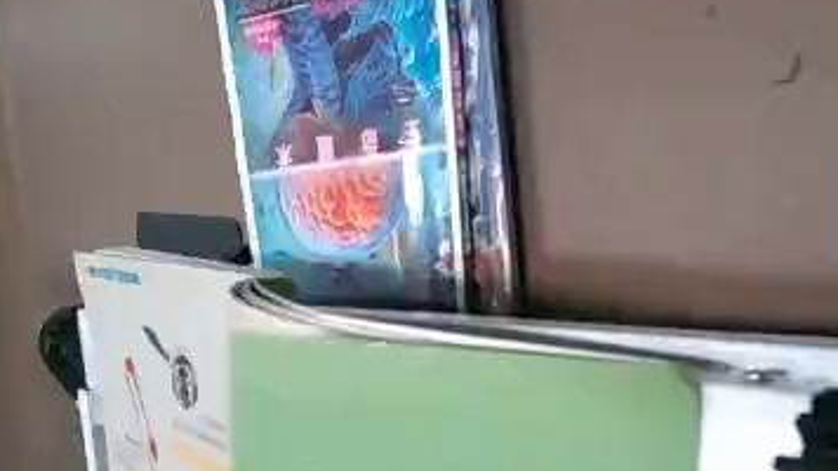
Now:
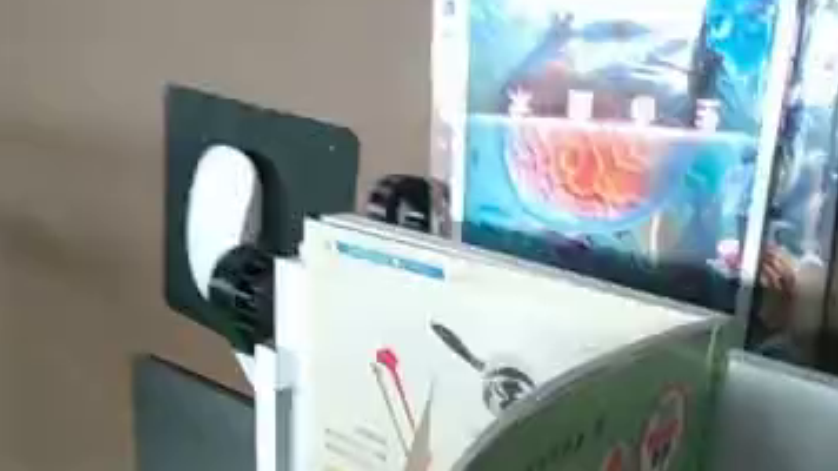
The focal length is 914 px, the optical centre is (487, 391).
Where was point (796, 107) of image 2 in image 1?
[470, 110]
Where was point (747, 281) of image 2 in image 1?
[459, 275]
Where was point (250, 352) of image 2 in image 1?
[76, 396]
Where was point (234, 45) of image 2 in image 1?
[168, 169]
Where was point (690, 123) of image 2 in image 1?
[403, 144]
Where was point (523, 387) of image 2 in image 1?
[187, 370]
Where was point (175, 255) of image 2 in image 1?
hidden
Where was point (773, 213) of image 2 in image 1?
[472, 210]
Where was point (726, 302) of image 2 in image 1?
[450, 299]
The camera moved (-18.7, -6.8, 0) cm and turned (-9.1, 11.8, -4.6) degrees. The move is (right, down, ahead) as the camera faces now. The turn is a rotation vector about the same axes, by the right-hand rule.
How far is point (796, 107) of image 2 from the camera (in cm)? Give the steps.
Match in image 1: (470, 110)
Lens distortion: small
With the camera's turn undone = (470, 110) rotated by (9.1, -11.8, 4.6) degrees = (302, -76)
Disparity in x = 302 - 796 = -494 px
Pixels from centre = 302 - 487 = -185 px
Depth = (focal length * move right - pixels from centre * move ahead) / disparity = (914 * (-18.7) - (-185) * 0) / (-494) = (-17091.8 - 0) / (-494) = -17091.8 / (-494) = 34.6 cm
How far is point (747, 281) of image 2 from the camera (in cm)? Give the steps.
Match in image 1: (459, 275)
Lens distortion: small
With the camera's turn undone = (459, 275) rotated by (9.1, -11.8, 4.6) degrees = (278, 107)
Disparity in x = 278 - 747 = -469 px
Pixels from centre = 278 - 487 = -209 px
Depth = (focal length * move right - pixels from centre * move ahead) / disparity = (914 * (-18.7) - (-209) * 0) / (-469) = (-17091.8 - 0) / (-469) = -17091.8 / (-469) = 36.4 cm
